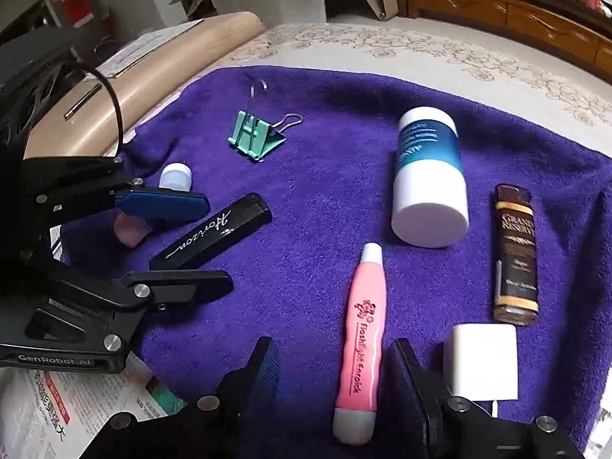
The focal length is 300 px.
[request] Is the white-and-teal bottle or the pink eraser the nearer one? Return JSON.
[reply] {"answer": "white-and-teal bottle"}
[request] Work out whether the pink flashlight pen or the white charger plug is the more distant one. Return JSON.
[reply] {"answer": "pink flashlight pen"}
